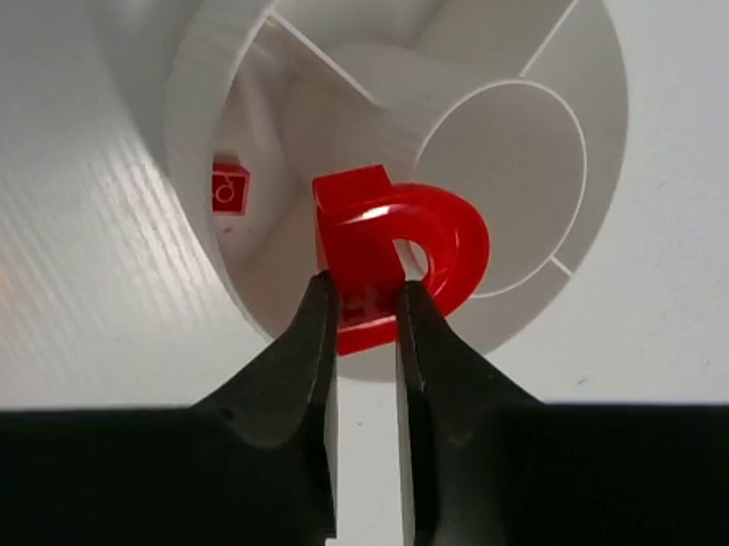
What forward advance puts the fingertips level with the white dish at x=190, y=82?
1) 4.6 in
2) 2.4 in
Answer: 2
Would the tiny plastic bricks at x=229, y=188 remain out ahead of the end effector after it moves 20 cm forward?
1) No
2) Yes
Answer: 1
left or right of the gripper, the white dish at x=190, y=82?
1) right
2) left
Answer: 2
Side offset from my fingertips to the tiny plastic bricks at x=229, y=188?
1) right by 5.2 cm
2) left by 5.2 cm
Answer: 2
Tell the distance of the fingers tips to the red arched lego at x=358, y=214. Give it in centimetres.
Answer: 2.1 cm
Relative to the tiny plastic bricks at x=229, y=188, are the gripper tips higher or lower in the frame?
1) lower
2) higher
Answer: 1
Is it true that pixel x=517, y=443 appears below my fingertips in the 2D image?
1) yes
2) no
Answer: 1
